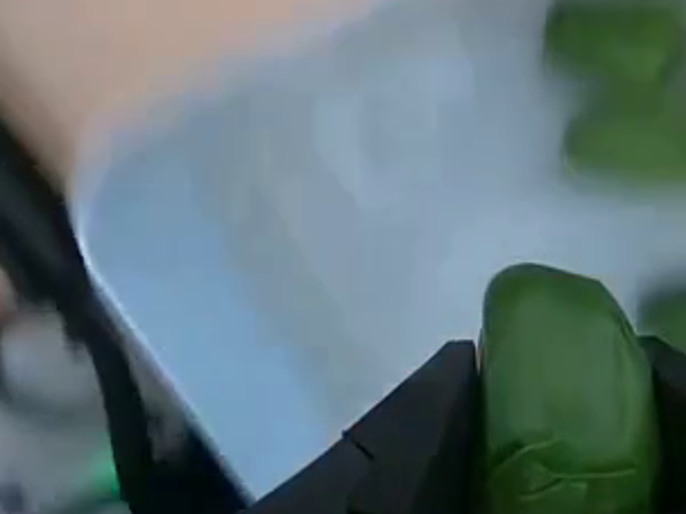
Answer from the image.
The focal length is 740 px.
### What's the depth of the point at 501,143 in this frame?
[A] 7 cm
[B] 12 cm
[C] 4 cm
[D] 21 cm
D

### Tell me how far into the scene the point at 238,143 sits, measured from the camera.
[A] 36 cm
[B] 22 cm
B

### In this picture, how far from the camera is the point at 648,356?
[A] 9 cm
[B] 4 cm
A

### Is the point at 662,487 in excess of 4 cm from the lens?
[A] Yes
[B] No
A

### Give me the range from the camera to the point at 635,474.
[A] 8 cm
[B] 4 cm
A

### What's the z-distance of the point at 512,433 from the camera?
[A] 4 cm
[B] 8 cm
B

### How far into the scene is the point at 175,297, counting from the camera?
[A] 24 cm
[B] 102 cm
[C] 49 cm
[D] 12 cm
A

